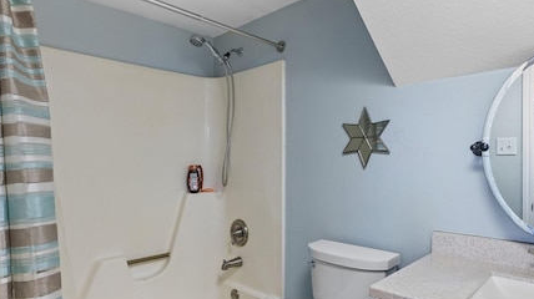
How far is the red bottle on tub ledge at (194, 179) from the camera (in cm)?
236.7
